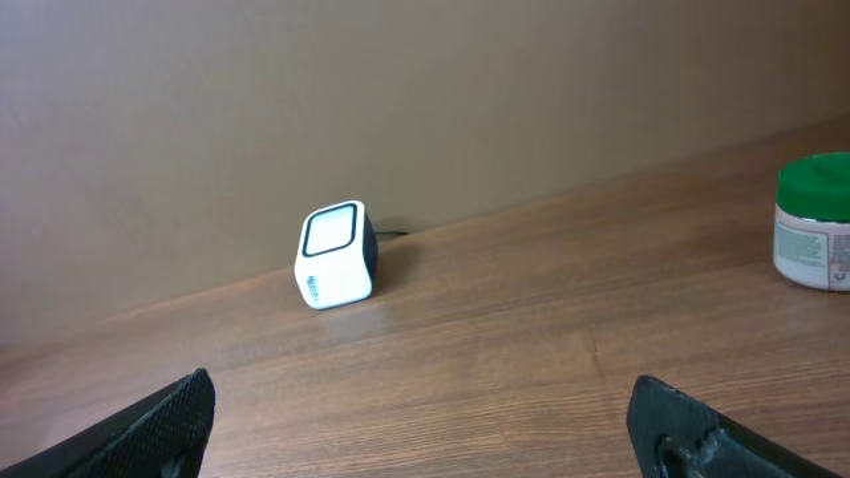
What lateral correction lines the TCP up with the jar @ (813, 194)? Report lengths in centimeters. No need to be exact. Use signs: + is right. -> 27
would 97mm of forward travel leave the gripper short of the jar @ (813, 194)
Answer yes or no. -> yes
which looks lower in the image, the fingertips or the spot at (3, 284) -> the fingertips
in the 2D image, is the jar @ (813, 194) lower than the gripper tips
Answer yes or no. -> no
